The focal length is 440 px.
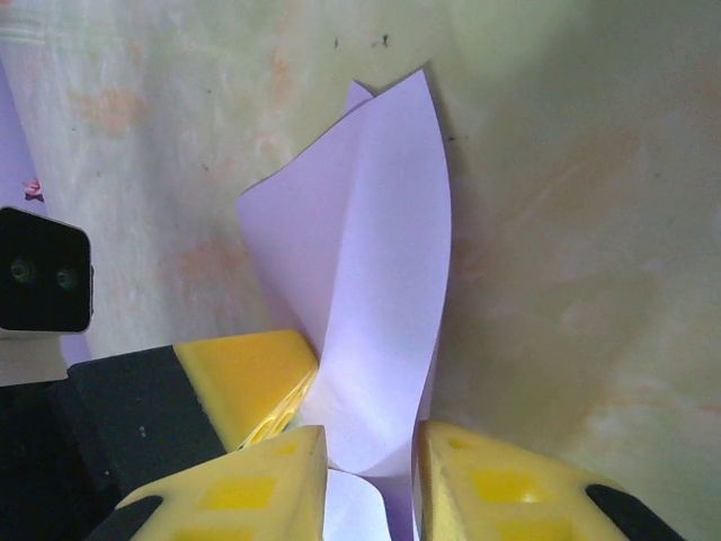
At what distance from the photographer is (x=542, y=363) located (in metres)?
0.086

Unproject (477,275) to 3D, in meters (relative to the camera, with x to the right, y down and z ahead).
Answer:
(0.024, 0.001, 0.093)

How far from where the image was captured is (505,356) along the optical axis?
9.2cm

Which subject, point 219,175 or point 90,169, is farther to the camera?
point 90,169

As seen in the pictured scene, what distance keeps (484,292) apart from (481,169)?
25 millimetres

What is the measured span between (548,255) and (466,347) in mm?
30

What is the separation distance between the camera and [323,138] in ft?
0.388

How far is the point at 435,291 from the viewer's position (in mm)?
102

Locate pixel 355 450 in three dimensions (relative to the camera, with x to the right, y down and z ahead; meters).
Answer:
(-0.003, 0.056, 0.137)

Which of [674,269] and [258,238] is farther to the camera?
[258,238]

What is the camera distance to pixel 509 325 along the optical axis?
0.294 ft

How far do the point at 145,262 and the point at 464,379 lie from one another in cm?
23.5

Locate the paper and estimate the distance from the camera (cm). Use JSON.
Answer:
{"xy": [372, 282], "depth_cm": 11.5}

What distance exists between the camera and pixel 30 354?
15.2 centimetres

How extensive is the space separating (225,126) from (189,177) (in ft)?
0.145

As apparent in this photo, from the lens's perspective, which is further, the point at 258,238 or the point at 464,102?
the point at 258,238

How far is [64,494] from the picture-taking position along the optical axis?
11.7cm

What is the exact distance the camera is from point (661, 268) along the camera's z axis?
6.7 cm
